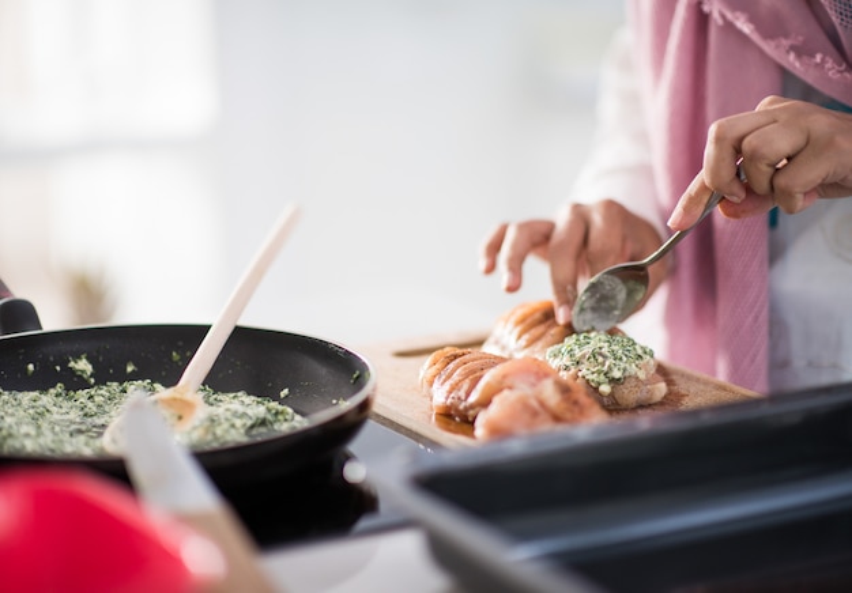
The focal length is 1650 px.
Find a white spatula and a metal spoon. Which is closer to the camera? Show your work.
White spatula: pixel (215, 337), depth ≈ 122.5 cm
Metal spoon: pixel (624, 284), depth ≈ 146.5 cm
Compare the depths: 122.5 < 146.5
Answer: white spatula
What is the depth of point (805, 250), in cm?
151.0
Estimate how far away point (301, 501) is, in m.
1.09
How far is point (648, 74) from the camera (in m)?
1.64
